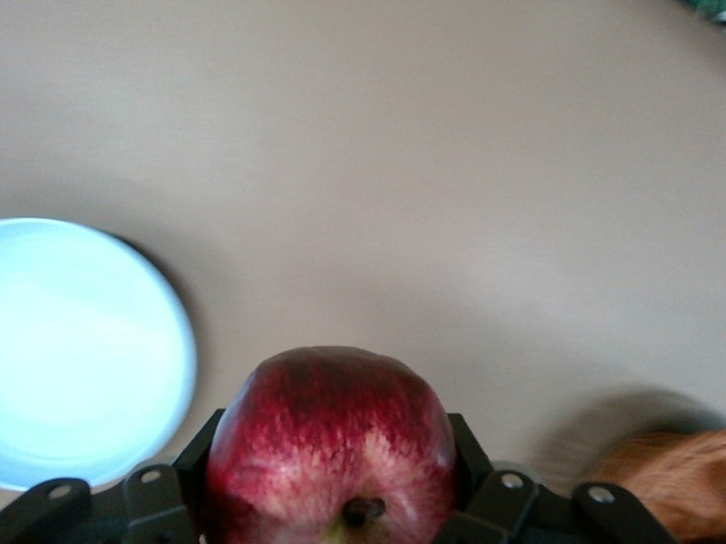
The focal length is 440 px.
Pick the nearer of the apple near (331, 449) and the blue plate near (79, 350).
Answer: apple
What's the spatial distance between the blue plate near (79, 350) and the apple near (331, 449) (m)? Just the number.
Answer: 0.307
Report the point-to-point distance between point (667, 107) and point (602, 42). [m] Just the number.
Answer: 0.077
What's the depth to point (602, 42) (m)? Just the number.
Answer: 0.346
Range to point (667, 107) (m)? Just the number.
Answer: 0.358
